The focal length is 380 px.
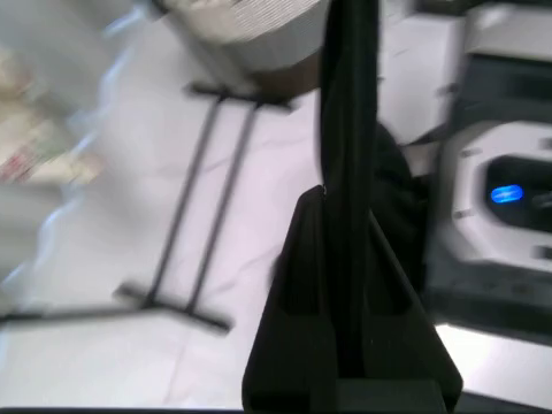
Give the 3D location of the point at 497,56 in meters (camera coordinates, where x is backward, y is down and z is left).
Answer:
(-0.359, -0.150, -0.220)

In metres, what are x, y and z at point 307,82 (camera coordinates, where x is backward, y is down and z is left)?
(-1.153, -0.384, -0.099)

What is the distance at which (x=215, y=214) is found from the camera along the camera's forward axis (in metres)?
1.199

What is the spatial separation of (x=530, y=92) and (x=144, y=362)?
1164 millimetres

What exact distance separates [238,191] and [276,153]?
17.1 cm

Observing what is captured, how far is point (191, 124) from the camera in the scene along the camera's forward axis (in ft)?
4.288

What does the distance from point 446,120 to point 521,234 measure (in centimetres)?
13.6

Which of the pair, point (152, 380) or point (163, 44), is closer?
point (152, 380)

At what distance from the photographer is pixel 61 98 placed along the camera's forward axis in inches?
46.24

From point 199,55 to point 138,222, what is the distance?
0.571 meters

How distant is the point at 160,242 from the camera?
122.8 cm

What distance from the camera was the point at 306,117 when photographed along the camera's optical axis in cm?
120.3

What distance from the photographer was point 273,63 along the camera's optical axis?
103.4cm

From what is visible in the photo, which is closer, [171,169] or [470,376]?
[470,376]

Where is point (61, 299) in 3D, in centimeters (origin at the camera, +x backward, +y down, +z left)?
(-126.3, 30.5, 70.3)

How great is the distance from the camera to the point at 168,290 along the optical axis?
1178 millimetres

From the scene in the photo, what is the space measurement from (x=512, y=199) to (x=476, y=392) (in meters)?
0.179

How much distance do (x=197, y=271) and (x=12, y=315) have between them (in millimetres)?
524

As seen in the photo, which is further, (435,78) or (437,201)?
(435,78)

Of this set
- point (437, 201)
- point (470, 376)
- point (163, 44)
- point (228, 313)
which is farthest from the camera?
point (163, 44)

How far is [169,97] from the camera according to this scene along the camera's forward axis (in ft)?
4.433

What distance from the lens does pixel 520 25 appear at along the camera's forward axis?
0.361 m

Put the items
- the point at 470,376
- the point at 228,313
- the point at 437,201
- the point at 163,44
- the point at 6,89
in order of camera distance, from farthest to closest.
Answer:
the point at 163,44, the point at 228,313, the point at 6,89, the point at 437,201, the point at 470,376
